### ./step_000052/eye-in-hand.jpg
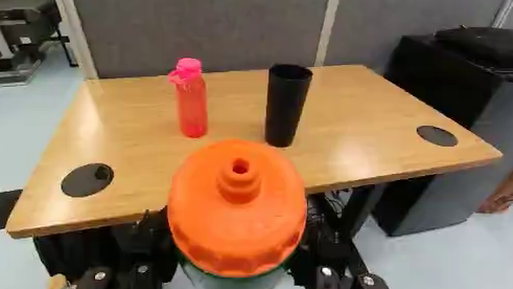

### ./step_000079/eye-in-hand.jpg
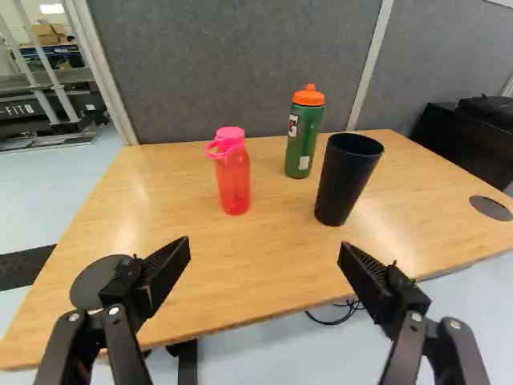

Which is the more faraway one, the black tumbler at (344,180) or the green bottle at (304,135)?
green bottle
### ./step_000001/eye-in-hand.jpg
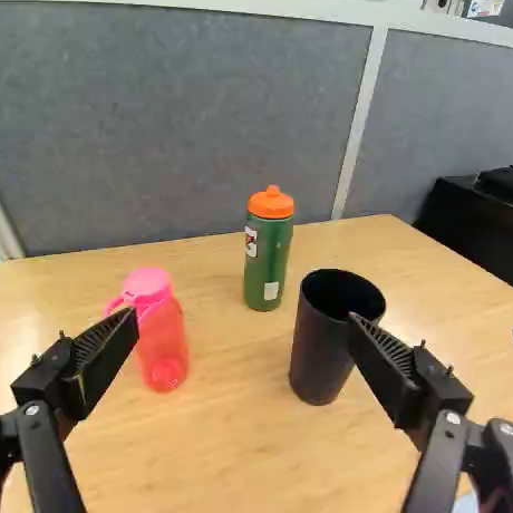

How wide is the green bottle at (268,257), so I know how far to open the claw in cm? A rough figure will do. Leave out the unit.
7
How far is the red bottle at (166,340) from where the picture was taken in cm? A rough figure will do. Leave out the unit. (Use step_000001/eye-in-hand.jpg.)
32
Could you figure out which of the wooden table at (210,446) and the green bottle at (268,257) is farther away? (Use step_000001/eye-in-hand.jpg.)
green bottle
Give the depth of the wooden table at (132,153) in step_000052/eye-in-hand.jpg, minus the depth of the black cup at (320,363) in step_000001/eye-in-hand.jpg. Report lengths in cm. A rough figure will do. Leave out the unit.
26
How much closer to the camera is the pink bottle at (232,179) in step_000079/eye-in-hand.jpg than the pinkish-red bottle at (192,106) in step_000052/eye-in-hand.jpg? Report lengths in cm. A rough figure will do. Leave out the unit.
20
